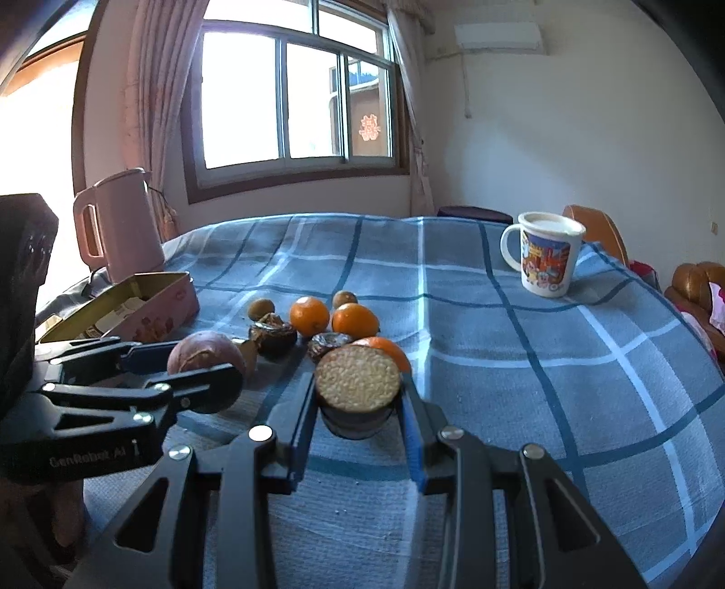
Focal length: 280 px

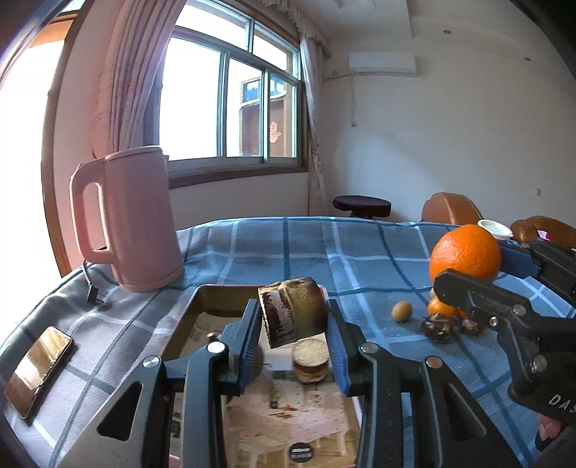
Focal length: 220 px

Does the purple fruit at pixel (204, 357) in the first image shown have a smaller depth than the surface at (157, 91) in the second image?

Yes

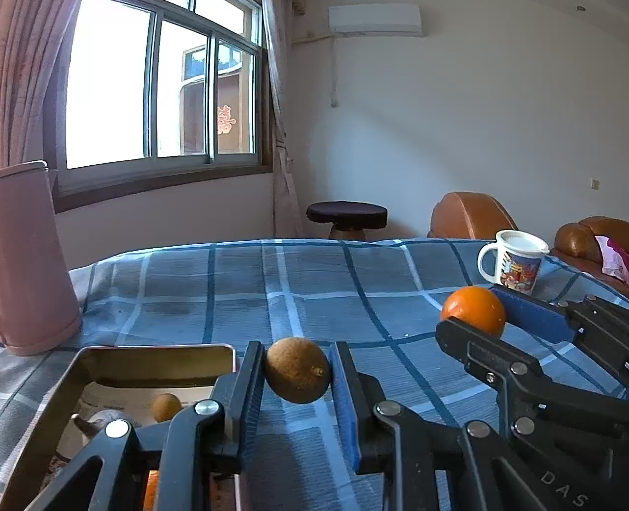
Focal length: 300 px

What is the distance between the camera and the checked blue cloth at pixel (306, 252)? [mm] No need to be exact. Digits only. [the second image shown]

413

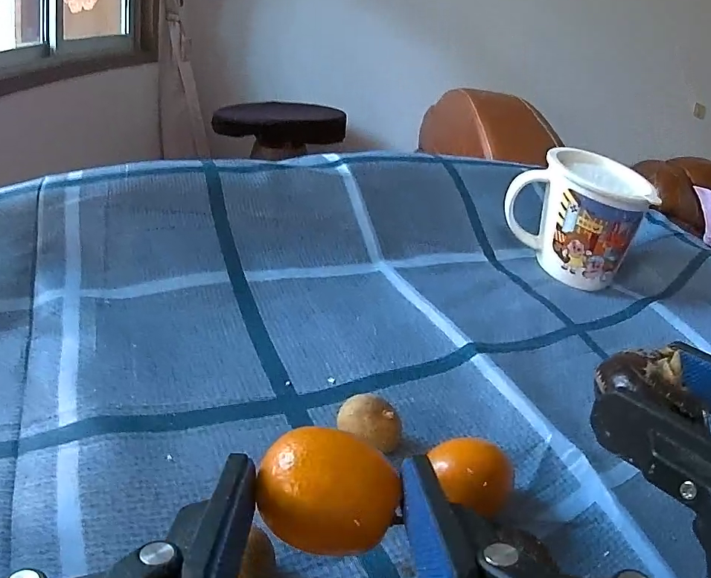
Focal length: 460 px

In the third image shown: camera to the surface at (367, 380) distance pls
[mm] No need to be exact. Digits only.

95

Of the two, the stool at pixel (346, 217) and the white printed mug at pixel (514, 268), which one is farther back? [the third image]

stool

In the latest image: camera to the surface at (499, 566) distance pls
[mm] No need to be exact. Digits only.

69

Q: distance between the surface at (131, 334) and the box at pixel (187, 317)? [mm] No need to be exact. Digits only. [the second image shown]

92

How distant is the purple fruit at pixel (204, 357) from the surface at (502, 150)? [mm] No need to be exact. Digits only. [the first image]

2592

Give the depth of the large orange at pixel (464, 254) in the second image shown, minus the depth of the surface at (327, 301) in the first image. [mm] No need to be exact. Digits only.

-229

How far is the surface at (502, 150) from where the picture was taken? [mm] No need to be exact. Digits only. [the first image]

1840

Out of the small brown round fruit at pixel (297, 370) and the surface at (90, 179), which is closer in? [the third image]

small brown round fruit at pixel (297, 370)

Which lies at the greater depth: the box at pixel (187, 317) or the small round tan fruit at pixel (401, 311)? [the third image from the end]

small round tan fruit

